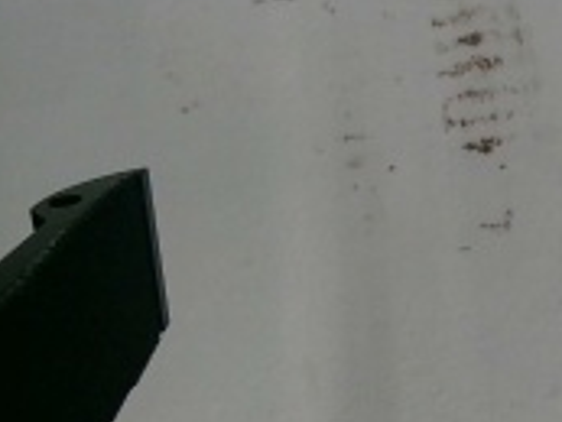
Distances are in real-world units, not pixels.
Q: How far would I have to move to get from pixel [177, 277] to pixel [144, 134] in a straight line?
A: 2.2 inches
Q: need distance pixel [466, 407] to pixel [76, 47]
A: 8.2 inches
Q: please estimate depth for pixel [53, 76]
A: 11.3 inches
Q: How far away does pixel [92, 95] sit from the point where this was shot?
A: 11.3 inches
